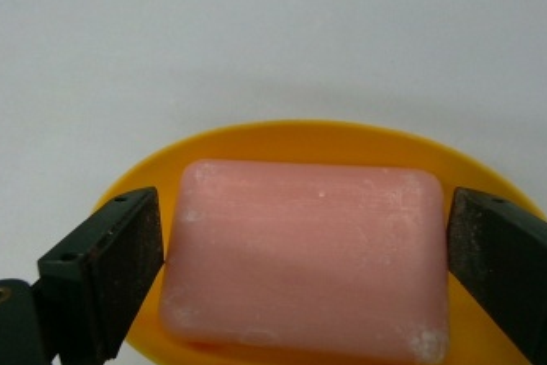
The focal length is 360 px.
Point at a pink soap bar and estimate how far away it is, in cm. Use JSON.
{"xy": [305, 267], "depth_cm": 9.1}
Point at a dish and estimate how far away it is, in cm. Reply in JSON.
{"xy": [366, 148], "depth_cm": 10.2}
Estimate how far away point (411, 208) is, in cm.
9.2
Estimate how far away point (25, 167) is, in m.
0.182
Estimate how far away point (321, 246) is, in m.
0.092
